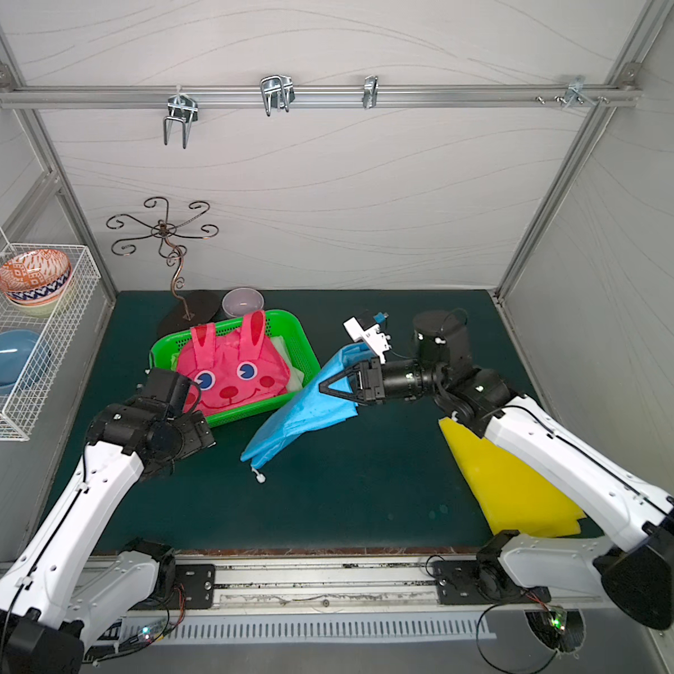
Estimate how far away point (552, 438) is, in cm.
48.5
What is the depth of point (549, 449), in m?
0.483
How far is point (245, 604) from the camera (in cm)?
74.1
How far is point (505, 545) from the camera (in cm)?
66.1
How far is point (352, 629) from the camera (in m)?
0.715
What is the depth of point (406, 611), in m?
0.733
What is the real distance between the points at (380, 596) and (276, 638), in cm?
19.6
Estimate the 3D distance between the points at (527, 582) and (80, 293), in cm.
87.5
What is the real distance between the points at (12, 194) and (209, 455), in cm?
65.6
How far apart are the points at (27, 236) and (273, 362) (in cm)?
59.0
